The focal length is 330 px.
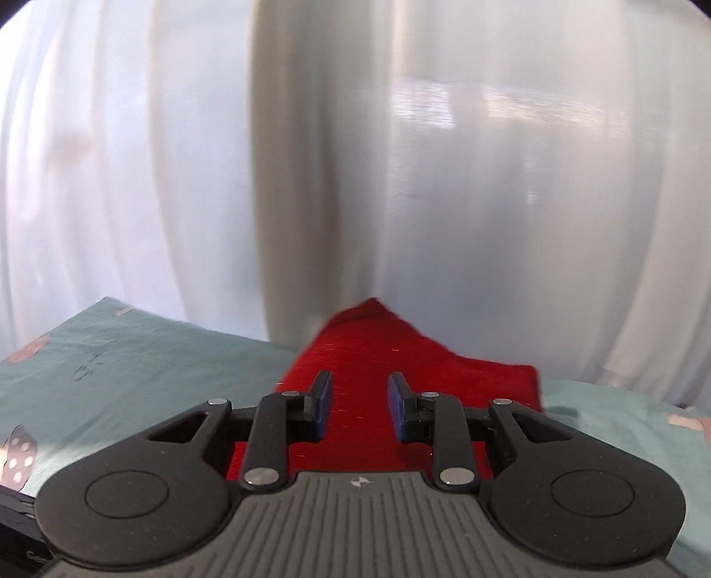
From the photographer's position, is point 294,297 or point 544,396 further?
point 294,297

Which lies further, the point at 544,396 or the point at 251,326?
the point at 251,326

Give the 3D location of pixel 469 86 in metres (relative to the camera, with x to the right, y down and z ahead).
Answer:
(0.114, -0.226, 0.281)

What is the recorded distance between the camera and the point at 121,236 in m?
0.506

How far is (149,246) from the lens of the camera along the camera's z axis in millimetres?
496

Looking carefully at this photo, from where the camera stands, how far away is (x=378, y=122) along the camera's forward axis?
13.00 inches

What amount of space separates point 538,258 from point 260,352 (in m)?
0.366

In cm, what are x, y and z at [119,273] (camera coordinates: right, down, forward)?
(-50.2, -5.7, 55.1)

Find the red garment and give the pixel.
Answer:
[400, 356]

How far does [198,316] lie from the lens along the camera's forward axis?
0.524m

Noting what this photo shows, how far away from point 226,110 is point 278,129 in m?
0.100

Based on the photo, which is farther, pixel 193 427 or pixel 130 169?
pixel 130 169

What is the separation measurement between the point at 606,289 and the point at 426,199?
0.814 feet

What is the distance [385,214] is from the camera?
0.378 metres

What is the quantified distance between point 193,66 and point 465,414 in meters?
0.508

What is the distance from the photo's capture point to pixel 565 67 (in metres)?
0.227

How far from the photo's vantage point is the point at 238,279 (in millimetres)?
471

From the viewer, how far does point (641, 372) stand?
13.24 inches
